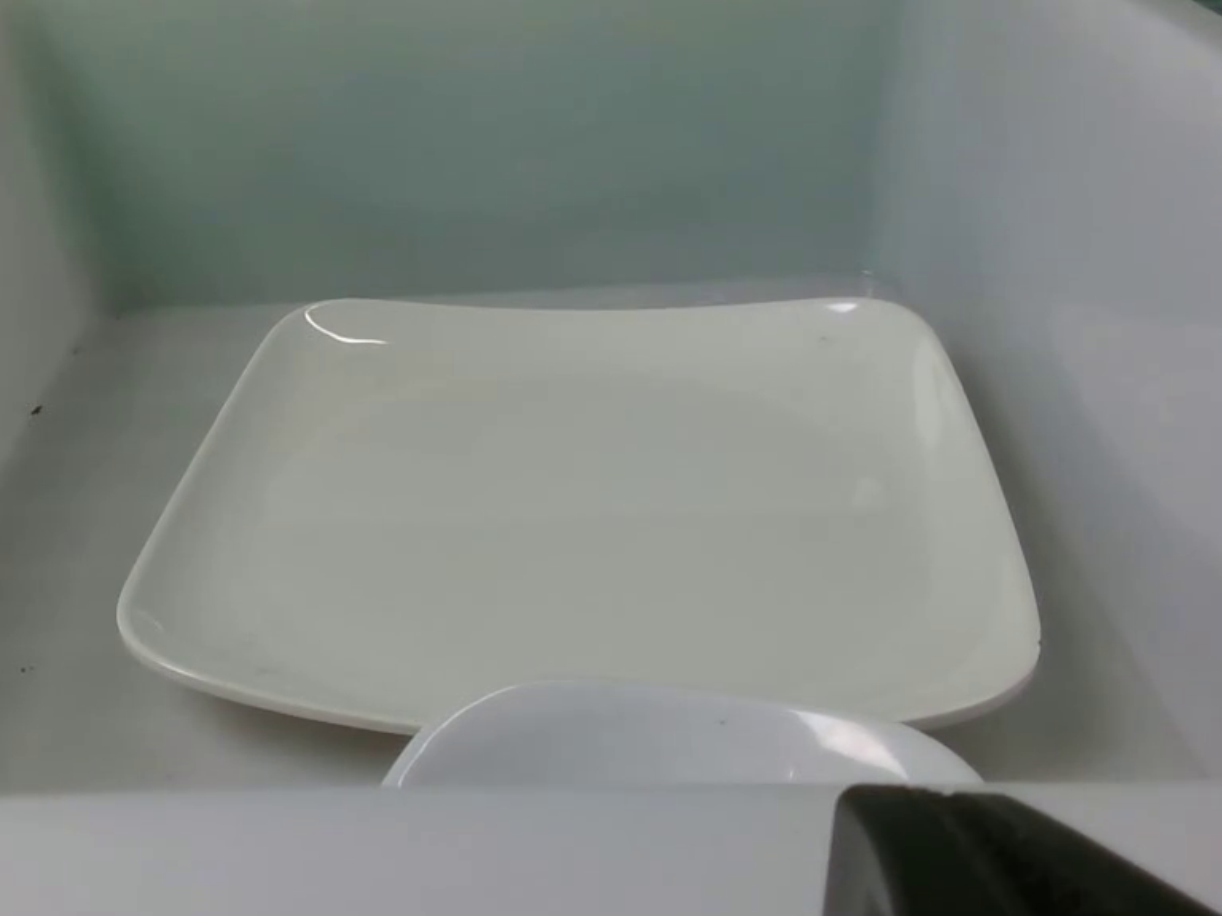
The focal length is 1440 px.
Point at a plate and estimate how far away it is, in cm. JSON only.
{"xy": [668, 496], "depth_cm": 46.1}
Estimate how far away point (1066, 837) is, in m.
0.11
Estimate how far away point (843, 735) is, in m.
0.31
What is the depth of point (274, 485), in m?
0.49
